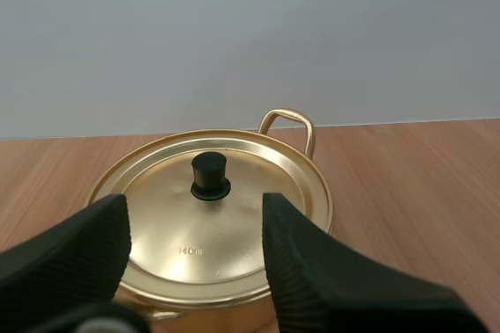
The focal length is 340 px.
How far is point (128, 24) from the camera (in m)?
0.376
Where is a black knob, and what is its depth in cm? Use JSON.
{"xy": [211, 185], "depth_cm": 22.4}
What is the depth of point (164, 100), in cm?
42.4
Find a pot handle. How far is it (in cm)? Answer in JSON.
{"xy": [289, 113], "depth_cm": 28.8}
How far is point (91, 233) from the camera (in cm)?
9.3
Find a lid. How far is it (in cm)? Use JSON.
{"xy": [193, 187], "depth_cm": 23.0}
